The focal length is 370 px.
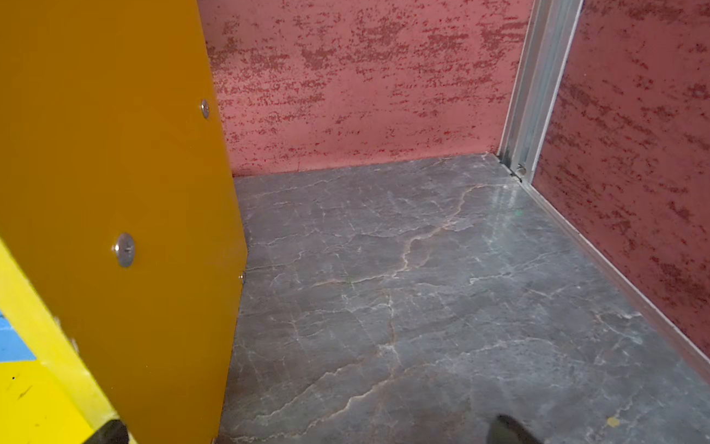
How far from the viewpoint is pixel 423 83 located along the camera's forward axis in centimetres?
44.8

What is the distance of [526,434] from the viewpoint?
89 mm

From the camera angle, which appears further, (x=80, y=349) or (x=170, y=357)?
(x=170, y=357)

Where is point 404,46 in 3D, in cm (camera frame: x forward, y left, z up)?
(42.1, -5.0, 18.0)

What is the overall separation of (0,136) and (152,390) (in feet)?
0.318

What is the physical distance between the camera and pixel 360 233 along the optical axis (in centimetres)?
34.8

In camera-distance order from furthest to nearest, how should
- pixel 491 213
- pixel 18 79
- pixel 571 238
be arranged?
pixel 491 213, pixel 571 238, pixel 18 79

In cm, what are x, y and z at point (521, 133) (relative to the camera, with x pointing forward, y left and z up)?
(47.2, -19.1, 9.7)

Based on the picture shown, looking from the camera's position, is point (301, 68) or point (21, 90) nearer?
point (21, 90)

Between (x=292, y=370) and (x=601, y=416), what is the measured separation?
0.175 meters

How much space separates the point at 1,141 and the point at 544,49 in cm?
46.9

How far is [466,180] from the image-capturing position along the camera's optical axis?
1.376 feet

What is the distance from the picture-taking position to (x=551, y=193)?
0.468 m

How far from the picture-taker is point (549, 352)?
0.835ft

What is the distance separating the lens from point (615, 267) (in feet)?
1.273

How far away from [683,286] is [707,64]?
0.502 ft

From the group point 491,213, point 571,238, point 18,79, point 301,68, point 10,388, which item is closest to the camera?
point 18,79

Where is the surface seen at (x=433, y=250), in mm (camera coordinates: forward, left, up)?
(331, -64, -23)

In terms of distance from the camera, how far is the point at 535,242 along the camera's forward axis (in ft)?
1.114

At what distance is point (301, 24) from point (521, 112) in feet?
0.881

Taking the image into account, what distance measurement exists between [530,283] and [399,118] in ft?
0.801

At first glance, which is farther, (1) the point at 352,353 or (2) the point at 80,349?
(1) the point at 352,353

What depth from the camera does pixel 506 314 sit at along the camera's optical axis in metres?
0.277
